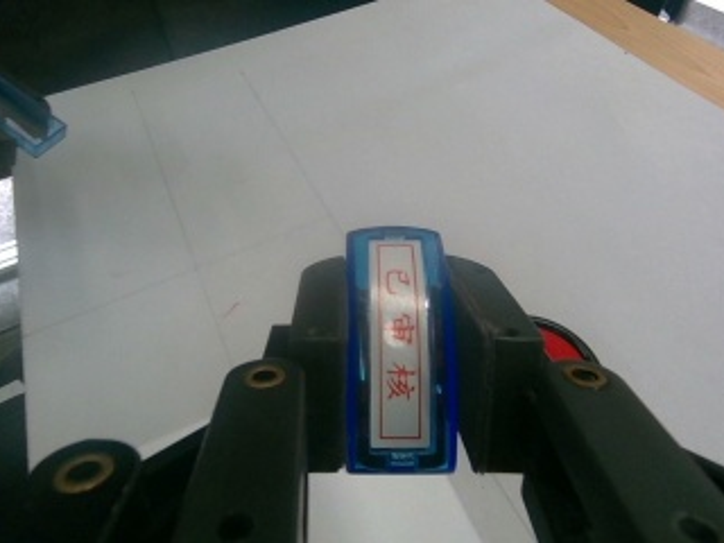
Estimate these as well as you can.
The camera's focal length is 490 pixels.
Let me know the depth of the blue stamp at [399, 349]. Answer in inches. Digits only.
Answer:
3.3
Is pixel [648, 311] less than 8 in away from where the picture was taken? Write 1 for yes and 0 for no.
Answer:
0
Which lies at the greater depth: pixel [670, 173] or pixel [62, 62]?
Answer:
pixel [62, 62]
